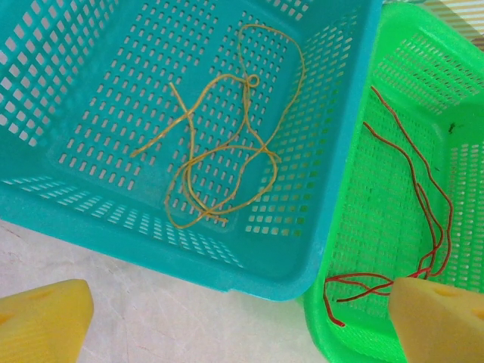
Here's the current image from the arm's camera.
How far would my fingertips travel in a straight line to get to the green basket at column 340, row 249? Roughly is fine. Something like 0.28 m.
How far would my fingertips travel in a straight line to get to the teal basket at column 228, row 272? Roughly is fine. Something like 0.10 m.
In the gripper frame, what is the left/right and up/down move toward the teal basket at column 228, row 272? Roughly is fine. Go 0.01 m left and 0.07 m down.
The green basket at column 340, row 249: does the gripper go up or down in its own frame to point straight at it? It's down.
